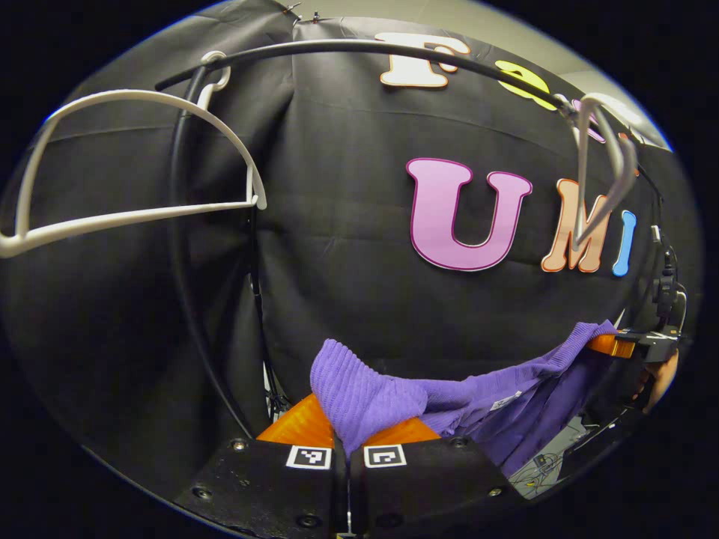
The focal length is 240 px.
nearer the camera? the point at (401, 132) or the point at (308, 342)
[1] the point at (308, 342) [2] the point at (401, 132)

2

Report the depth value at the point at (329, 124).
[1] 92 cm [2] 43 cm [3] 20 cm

2

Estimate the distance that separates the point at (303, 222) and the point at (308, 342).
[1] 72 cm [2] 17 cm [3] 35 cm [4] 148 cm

3

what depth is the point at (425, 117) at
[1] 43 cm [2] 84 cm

1

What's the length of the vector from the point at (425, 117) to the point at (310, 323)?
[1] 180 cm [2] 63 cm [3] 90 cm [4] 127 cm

2

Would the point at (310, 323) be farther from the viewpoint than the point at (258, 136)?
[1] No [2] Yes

2

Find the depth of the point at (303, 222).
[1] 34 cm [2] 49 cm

2

